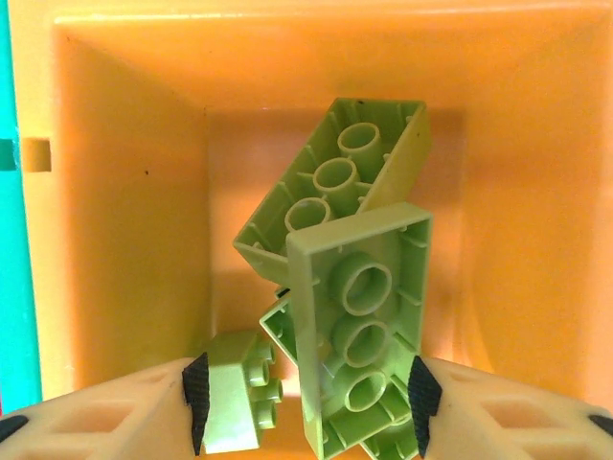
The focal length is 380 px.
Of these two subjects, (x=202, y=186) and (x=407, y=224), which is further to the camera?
(x=202, y=186)

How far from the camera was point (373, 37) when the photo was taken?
7.9 centimetres

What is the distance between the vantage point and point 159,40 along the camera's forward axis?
3.18 inches

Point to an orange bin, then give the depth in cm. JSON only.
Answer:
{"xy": [124, 240], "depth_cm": 10.0}

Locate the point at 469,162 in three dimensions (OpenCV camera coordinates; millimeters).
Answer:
(58, -26, 134)

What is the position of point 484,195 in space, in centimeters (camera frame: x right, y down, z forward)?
(5.9, -1.3, 12.5)

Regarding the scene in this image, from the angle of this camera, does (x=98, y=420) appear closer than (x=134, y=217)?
Yes

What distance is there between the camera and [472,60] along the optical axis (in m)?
0.091

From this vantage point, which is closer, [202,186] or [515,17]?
[515,17]

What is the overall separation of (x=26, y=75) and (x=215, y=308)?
4.11 inches

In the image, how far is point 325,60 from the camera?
0.091 metres

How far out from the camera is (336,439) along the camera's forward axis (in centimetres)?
10.5

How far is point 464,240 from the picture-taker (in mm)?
141

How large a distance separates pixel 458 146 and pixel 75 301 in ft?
0.422

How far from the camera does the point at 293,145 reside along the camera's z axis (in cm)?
14.3

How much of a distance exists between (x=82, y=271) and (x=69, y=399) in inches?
1.10

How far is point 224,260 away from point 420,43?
0.351 feet

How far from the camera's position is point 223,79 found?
4.23 inches
